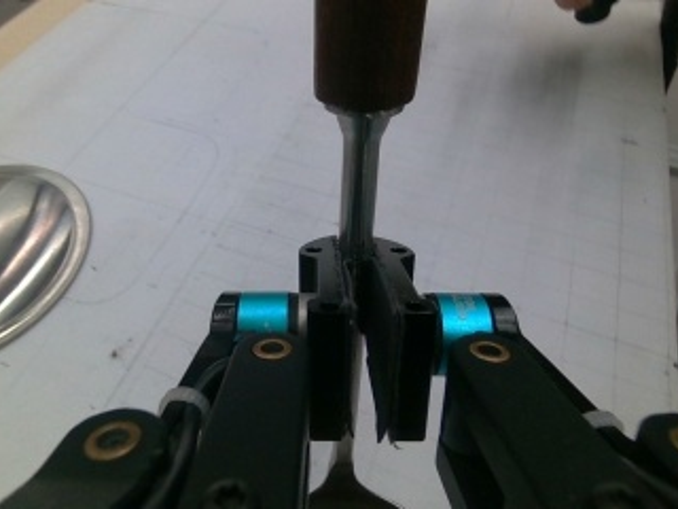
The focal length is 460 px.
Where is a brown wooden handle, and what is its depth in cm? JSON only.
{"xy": [367, 45], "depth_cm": 8.3}
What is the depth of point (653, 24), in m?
0.390
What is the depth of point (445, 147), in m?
0.312
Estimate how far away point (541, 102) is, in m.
0.336
